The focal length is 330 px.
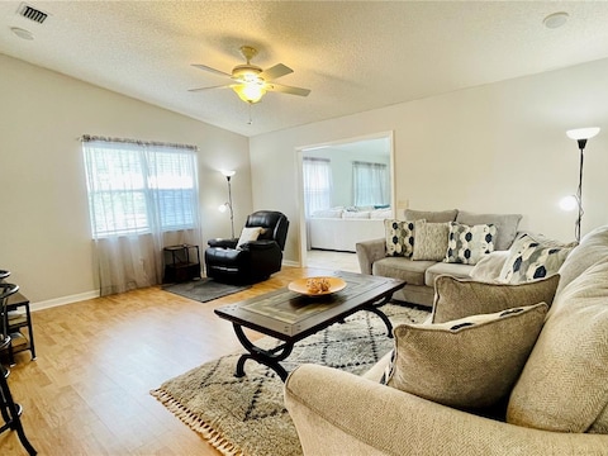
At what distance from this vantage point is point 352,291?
234 centimetres

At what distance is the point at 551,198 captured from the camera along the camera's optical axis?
3.09 metres

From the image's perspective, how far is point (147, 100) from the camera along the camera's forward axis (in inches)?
192

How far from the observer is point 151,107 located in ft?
16.4

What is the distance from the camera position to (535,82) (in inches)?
122

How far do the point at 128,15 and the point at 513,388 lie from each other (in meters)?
3.60

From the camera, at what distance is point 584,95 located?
2.82 meters

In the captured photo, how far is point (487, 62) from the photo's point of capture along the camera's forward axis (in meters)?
2.92

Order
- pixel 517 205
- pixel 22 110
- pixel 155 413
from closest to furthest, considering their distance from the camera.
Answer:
pixel 155 413 < pixel 517 205 < pixel 22 110

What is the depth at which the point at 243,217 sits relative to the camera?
621 cm

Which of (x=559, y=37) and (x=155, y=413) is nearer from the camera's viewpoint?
(x=155, y=413)

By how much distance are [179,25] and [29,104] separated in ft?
7.80

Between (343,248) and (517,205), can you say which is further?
(343,248)

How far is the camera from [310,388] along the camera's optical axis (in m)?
0.91

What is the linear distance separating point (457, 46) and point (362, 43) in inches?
32.1

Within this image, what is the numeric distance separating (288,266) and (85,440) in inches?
157

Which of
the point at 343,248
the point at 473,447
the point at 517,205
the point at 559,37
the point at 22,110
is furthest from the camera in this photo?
the point at 343,248

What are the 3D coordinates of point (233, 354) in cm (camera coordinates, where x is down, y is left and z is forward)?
(96, 51, 260)

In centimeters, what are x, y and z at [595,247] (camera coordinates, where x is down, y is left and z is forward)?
(8, -116, 118)

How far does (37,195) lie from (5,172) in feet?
1.13

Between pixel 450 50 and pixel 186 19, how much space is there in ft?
7.29

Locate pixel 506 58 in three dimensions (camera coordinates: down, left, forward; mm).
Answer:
(-1547, -1857, 2822)
